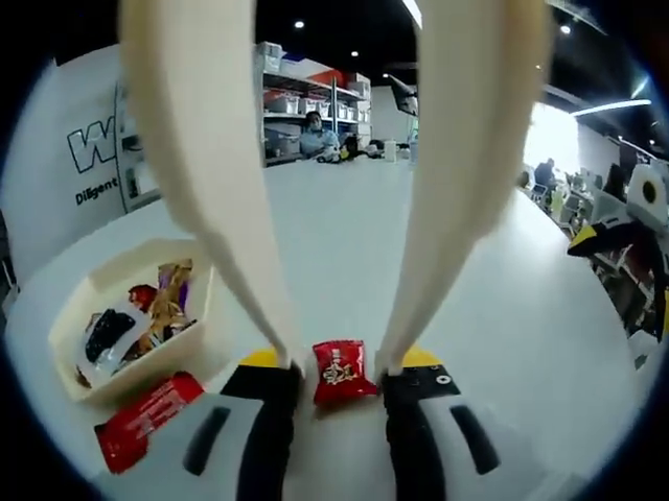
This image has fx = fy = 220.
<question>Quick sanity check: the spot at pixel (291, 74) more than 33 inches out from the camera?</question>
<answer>yes</answer>
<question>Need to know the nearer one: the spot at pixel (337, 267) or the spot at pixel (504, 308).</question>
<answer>The spot at pixel (504, 308) sits closer.</answer>
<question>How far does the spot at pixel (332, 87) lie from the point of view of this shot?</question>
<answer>It's roughly 105.5 inches from the lens.</answer>
